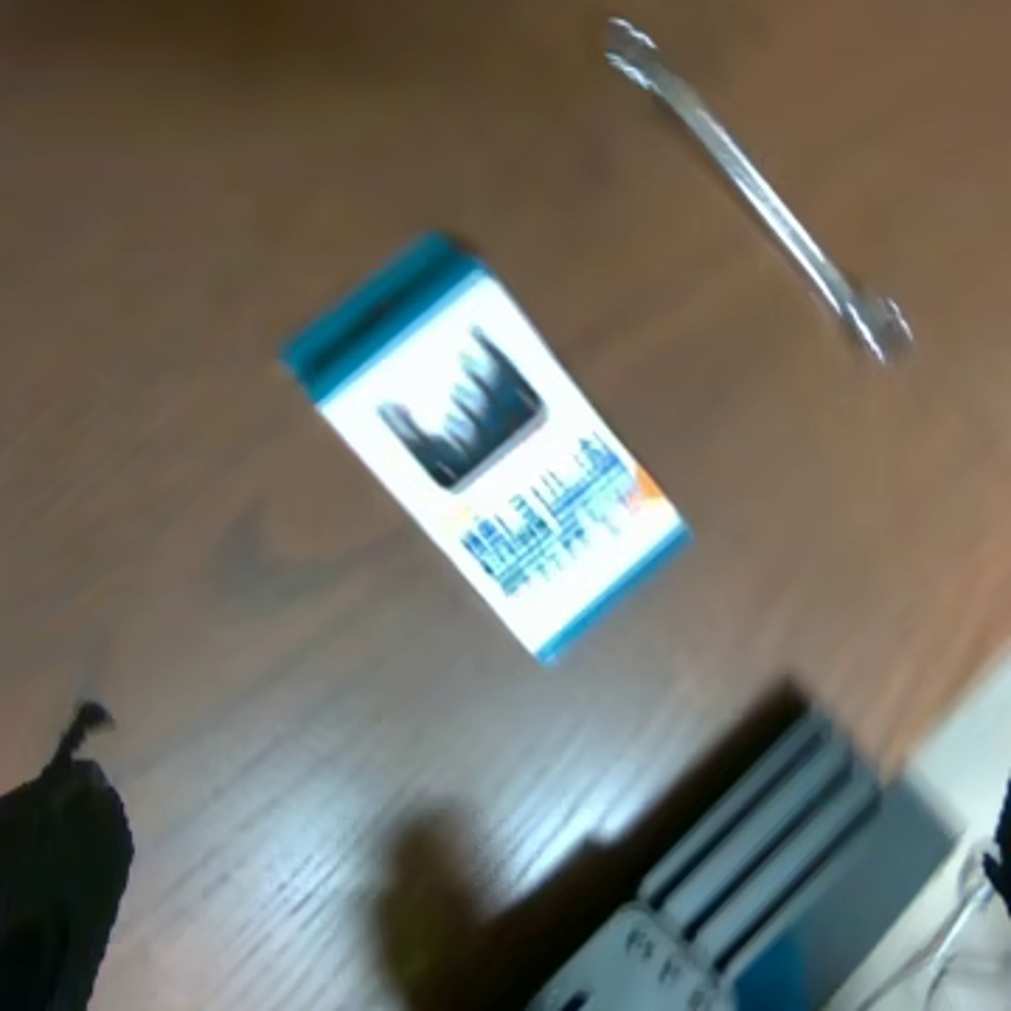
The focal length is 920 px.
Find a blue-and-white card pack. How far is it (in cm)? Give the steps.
Pixel: (445, 394)
Endpoints: (360, 290), (620, 592)
Apparent span = √((620 − 360)² + (592 − 290)²) = 399 px
True span ≈ 14.7 cm
Distance = focal length × true span / apparent span = 920 × 14.7 / 399 = 33.9 cm
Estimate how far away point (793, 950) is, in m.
0.378
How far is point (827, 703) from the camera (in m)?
0.386
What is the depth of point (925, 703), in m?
0.396
